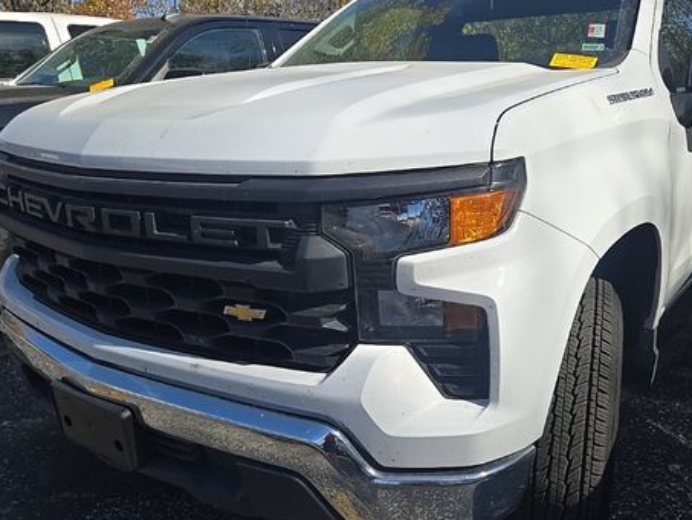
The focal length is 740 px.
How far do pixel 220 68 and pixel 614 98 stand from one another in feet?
11.7

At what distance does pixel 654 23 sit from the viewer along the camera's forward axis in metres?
2.56

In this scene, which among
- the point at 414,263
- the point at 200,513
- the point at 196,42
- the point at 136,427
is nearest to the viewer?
the point at 414,263

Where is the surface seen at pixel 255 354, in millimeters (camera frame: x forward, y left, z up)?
(1675, 200, -210)

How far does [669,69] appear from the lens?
2.59m

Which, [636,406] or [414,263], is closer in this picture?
[414,263]

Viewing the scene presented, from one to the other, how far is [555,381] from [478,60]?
141 cm

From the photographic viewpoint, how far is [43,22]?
738 centimetres

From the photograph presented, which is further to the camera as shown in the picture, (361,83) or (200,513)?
(200,513)

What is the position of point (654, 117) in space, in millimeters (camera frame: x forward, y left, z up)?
(2240, -952, 441)

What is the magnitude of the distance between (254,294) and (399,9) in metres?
2.02

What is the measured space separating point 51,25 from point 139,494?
20.1 ft

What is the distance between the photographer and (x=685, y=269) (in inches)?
106

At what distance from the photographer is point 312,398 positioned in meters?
1.55

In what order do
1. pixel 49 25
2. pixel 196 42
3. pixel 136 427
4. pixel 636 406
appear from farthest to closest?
pixel 49 25 → pixel 196 42 → pixel 636 406 → pixel 136 427

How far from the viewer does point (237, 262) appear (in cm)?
161

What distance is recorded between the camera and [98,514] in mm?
2461

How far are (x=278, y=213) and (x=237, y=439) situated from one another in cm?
51

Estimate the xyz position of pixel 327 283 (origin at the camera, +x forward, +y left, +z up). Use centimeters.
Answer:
(153, 4, -5)

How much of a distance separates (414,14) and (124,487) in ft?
7.11

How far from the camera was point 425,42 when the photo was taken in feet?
9.64

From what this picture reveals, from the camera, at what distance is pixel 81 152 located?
1873mm

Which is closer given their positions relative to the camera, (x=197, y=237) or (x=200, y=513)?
(x=197, y=237)
